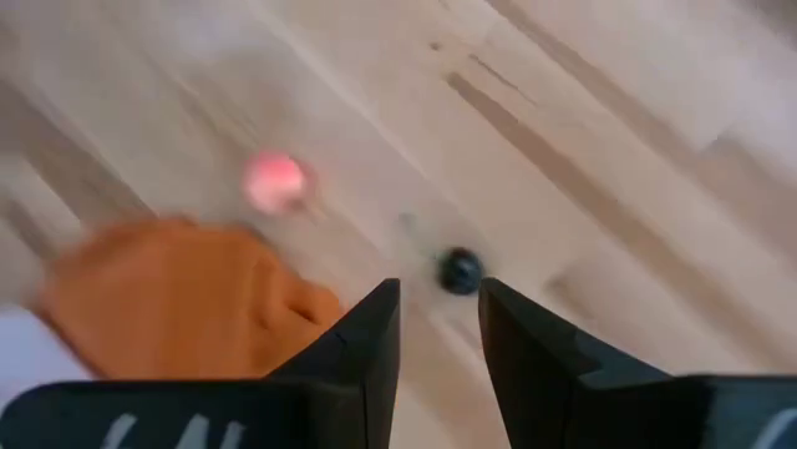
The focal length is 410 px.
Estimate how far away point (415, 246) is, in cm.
22.0
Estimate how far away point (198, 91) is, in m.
0.245
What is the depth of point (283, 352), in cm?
22.4
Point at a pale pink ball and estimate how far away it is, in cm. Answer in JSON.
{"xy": [275, 182], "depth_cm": 21.0}
